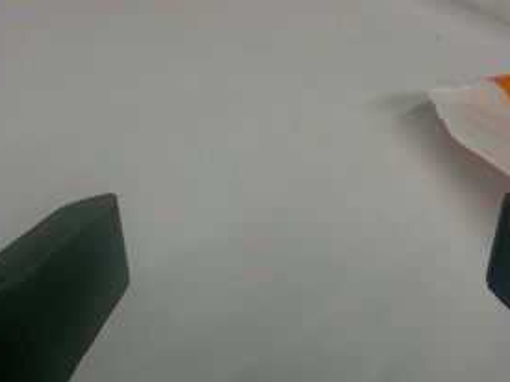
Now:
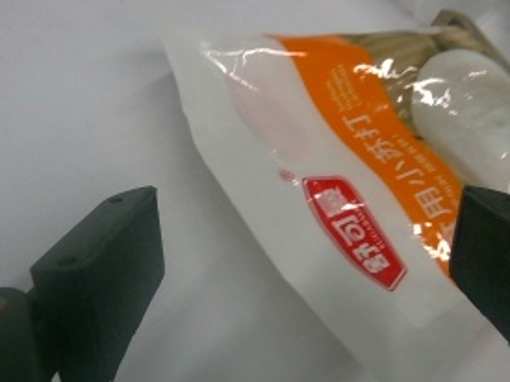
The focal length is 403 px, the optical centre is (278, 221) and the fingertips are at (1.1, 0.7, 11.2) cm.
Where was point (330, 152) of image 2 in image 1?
out of view
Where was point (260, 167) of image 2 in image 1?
[500, 149]
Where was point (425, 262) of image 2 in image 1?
out of view
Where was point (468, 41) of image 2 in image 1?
out of view
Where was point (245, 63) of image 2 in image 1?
[467, 94]
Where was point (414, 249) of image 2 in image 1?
out of view
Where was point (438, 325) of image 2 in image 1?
out of view
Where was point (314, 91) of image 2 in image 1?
out of view
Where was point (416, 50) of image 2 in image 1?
out of view
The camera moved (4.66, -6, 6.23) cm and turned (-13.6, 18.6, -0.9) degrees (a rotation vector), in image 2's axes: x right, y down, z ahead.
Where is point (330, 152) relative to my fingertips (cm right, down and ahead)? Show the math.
Same point in image 1: out of view, so can't triangulate
Depth ≈ 14.9 cm
Right of the camera = (x - centre x) × depth / focal length = (330 - 278) × 14.9 / 403 = 1.9 cm
Down from the camera = (y - centre y) × depth / focal length = (152 - 221) × 14.9 / 403 = -2.6 cm
From the fingertips = (right, down, depth) - fingertips = (1.9, -2.6, 14.9) - (1.1, 0.7, 11.2) = (0.8, -3.3, 3.7) cm
Would closing now pinch that exact spot? no
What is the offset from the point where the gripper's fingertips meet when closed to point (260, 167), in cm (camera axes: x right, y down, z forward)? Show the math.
Same point in image 1: (500, 149)
Lens distortion: small
Without the rotation = (500, 149) rotated by (13.6, -18.6, 0.9) degrees = (361, 61)
Parallax in y = 61 - 167 = -106 px
Pixels from centre = 61 - 221 = -160 px
Depth = (focal length × move down - pixels from centre × move ahead) / parallax = (403 × (-6) - (-160) × 6.23) / (-106) = (-2418 - (-996.8)) / (-106) = -1421.2 / (-106) = 13.4 cm
Right of the camera = (x - centre x) × depth / focal length = (260 - 278) × 13.4 / 403 = -0.6 cm
Down from the camera = (y - centre y) × depth / focal length = (167 - 221) × 13.4 / 403 = -1.8 cm
From the fingertips = (right, down, depth) - fingertips = (-0.6, -1.8, 13.4) - (1.1, 0.7, 11.2) = (-1.7, -2.5, 2.2) cm
Would closing now pinch that exact spot? no
